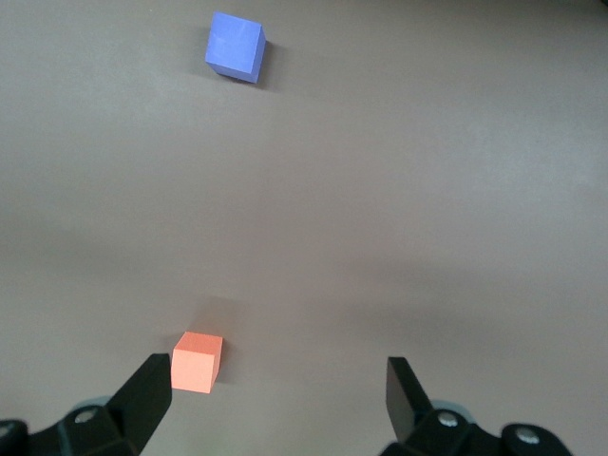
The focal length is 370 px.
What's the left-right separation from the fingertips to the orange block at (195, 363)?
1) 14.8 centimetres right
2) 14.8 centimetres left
2

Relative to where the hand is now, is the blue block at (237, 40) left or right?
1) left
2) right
1

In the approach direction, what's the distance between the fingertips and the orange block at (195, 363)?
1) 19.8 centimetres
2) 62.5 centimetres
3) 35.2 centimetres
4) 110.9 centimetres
3

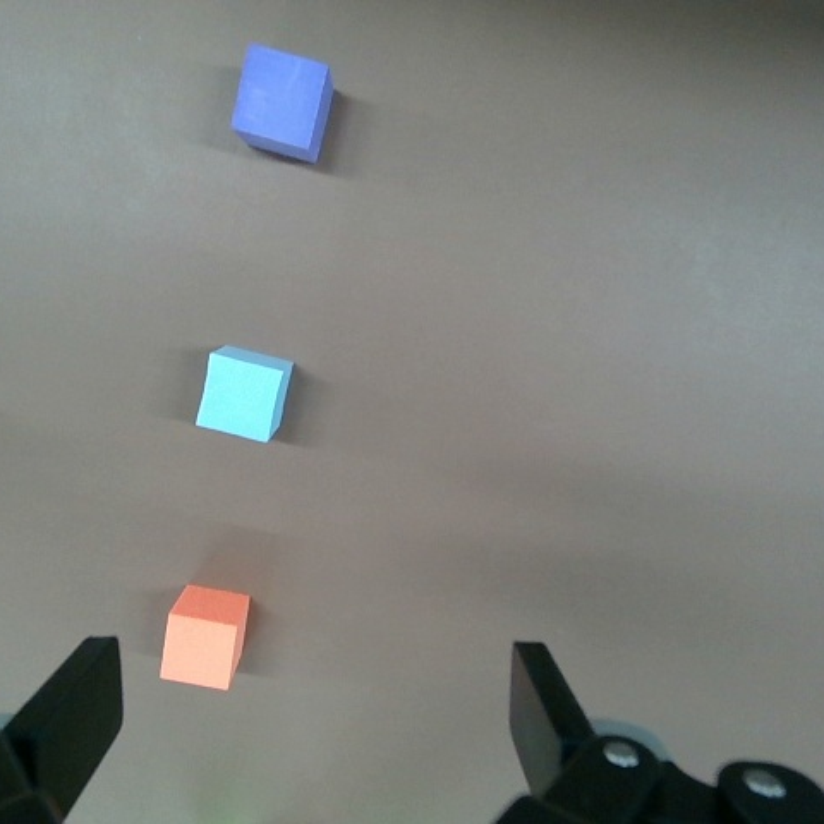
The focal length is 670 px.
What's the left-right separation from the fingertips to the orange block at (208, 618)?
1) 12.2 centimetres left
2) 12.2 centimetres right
1

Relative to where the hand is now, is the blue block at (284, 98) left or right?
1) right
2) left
2

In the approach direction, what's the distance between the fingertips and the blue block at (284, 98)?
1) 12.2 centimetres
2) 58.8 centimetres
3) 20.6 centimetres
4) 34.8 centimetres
4

